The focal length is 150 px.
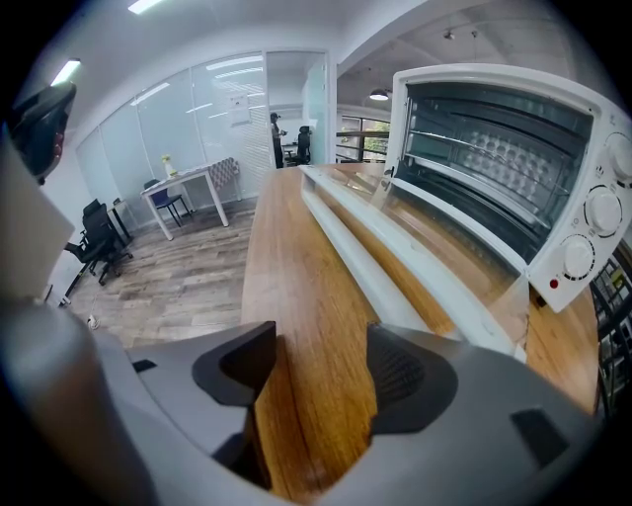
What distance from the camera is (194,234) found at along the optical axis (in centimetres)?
169.0

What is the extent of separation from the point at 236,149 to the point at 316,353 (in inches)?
112.19

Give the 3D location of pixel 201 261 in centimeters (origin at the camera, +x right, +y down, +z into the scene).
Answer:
(-120.1, 11.7, 129.2)

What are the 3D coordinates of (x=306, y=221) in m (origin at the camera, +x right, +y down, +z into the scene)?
(-0.020, -0.045, 0.234)

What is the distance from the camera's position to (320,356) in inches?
3.78

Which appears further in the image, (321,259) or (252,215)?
(252,215)

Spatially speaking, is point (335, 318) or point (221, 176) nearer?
point (335, 318)

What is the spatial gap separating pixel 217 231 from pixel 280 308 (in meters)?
2.032

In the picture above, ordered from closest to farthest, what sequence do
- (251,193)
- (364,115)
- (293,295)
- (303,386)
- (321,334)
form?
1. (303,386)
2. (321,334)
3. (293,295)
4. (251,193)
5. (364,115)

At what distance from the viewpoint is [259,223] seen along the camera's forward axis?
0.237 metres

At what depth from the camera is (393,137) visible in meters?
0.261

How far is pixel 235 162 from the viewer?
2.064 meters

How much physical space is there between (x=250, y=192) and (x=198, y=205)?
1039 millimetres

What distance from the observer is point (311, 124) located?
260.3 centimetres

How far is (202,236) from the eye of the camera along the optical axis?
162.9cm

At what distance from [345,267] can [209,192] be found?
9.991ft

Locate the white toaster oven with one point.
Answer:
(494, 158)

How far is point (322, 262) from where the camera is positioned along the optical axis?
6.61 inches
